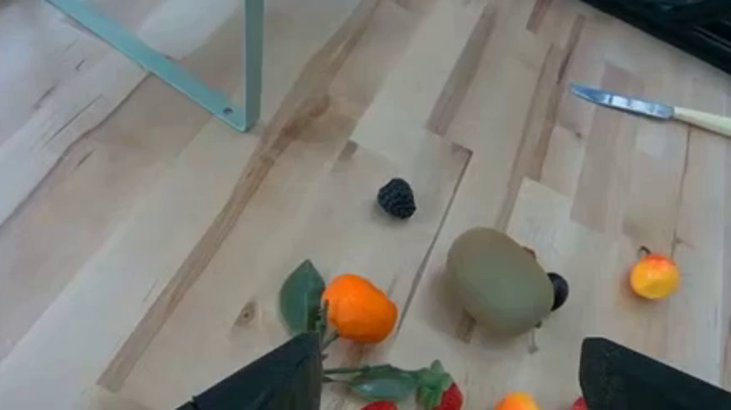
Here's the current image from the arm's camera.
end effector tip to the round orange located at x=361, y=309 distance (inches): 7
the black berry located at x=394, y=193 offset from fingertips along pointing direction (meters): 0.25
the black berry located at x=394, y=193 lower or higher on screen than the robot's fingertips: higher
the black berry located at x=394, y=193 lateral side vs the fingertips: left
